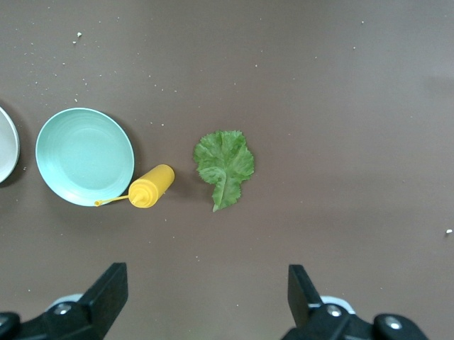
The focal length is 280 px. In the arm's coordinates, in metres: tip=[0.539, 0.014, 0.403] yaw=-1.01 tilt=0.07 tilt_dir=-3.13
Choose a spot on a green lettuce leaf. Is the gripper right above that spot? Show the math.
Green lettuce leaf: pixel (223, 157)
Spot straight below the gripper: (228, 167)
Error right in the picture ≈ -0.011 m
Error up in the picture ≈ 0.020 m
Picture right, in the arm's axes = (cos(yaw), sin(yaw)) = (cos(-1.01), sin(-1.01)) = (0.532, -0.847)
Picture up, in the arm's axes = (-sin(yaw), cos(yaw)) = (0.847, 0.532)
Move = error right × picture right + error up × picture up = -0.011 × (0.532, -0.847) + 0.020 × (0.847, 0.532) = (0.011, 0.020) m
Goal = tip + move = (0.539, 0.014) + (0.011, 0.020) = (0.550, 0.034) m
Length of the move = √(0.011² + 0.020²) = 0.023 m
Lined up (within 0.02 m)? 0.023 ≥ 0.02, so no
